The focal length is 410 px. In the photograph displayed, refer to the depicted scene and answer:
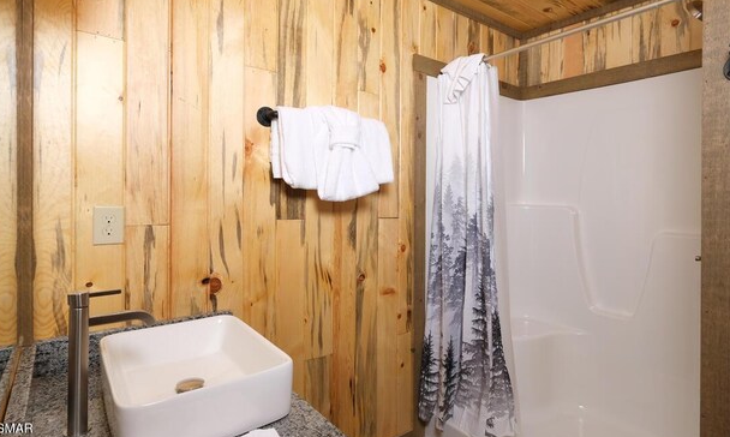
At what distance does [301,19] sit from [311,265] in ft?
3.17

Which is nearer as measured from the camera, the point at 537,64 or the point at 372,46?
the point at 372,46

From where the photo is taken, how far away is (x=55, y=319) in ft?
3.85

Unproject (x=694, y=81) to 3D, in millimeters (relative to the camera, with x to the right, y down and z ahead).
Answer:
(1466, -611, 1840)

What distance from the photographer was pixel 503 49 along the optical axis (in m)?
2.44

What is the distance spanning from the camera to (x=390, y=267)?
1927 millimetres

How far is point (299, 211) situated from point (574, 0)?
5.89ft

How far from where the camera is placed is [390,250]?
75.9 inches

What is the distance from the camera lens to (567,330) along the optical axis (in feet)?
7.35

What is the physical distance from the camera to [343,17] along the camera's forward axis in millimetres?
1739

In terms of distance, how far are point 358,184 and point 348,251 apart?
1.05 ft

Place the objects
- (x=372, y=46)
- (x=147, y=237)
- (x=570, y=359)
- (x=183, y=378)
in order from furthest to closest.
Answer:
1. (x=570, y=359)
2. (x=372, y=46)
3. (x=147, y=237)
4. (x=183, y=378)

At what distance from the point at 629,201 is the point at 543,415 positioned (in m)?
1.16

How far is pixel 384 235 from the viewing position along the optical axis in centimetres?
190

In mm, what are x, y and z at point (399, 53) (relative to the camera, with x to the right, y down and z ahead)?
(159, -766, 1926)

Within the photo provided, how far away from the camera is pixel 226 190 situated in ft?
4.77

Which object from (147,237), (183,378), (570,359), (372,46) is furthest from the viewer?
(570,359)

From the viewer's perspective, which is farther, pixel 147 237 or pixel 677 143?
pixel 677 143

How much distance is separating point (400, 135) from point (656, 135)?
1.22 m

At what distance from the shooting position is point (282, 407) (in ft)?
2.84

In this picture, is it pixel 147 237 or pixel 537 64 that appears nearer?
pixel 147 237

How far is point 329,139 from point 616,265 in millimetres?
1612

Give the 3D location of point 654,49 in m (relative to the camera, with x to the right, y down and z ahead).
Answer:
(1.41, -0.82, 2.01)
